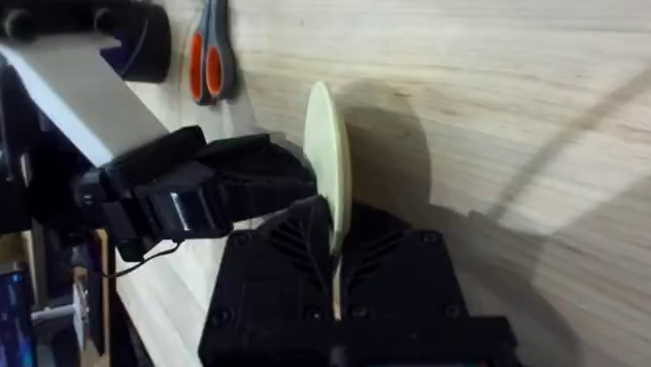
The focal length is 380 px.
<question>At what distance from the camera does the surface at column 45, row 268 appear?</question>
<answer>The camera is 188.7 cm from the surface at column 45, row 268.</answer>
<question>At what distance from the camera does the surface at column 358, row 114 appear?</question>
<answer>The camera is 22.6 cm from the surface at column 358, row 114.</answer>
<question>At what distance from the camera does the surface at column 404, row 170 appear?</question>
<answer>The camera is 20.5 cm from the surface at column 404, row 170.</answer>
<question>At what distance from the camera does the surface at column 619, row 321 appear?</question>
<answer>The camera is 13.8 cm from the surface at column 619, row 321.</answer>
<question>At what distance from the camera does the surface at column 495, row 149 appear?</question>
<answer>The camera is 16.6 cm from the surface at column 495, row 149.</answer>
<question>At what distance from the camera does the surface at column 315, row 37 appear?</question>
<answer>The camera is 24.9 cm from the surface at column 315, row 37.</answer>
